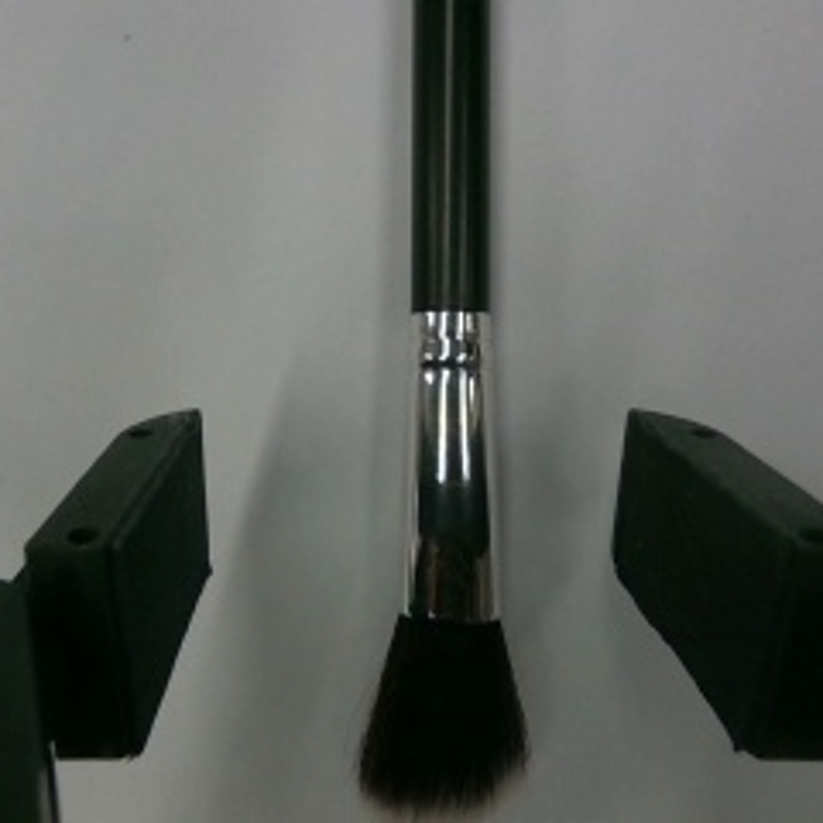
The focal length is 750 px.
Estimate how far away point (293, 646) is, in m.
0.128
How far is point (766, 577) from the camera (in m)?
0.068
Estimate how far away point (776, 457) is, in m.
0.118
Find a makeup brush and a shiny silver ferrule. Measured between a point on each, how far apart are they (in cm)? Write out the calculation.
Makeup brush: pixel (447, 725), depth ≈ 10.0 cm
Shiny silver ferrule: pixel (450, 588), depth ≈ 9.8 cm
Offset across the image ≈ 1.9 cm
Depth offset = 10.0 − 9.8 = 0.2 cm
Distance = √(offset across the image² + depth offset²) = √(1.9² + 0.2²) = 1.9 cm
